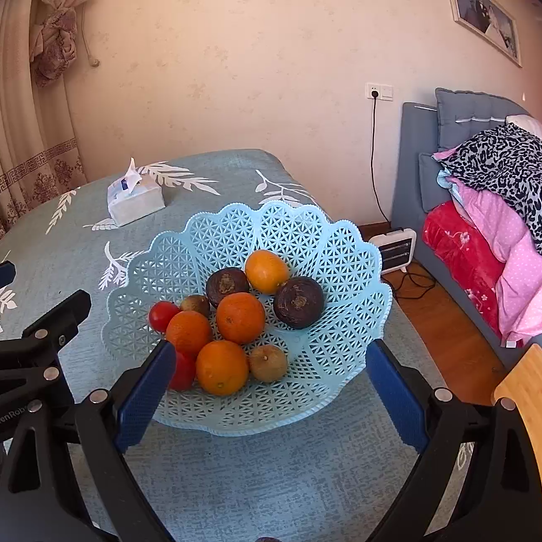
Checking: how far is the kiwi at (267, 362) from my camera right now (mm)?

Depth: 159 mm.

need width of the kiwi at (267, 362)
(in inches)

I'd put it at 1.0 in.

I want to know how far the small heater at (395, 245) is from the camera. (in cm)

That's 117.8 cm.

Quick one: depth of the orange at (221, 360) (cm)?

It's 15.4 cm away.

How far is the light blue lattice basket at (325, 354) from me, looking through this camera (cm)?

16.8 cm or so.

